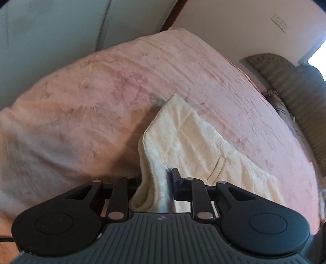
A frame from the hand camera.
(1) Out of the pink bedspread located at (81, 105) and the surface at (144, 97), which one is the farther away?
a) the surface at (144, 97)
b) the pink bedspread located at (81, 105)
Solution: a) the surface at (144, 97)
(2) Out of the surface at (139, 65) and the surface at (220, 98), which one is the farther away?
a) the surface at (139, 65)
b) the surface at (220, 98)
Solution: b) the surface at (220, 98)
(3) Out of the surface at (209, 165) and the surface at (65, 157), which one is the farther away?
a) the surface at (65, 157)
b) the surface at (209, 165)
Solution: b) the surface at (209, 165)
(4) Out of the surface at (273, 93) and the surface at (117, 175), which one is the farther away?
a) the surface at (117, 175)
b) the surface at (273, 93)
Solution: b) the surface at (273, 93)
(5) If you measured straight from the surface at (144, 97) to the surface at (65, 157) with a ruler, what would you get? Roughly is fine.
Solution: 5 inches
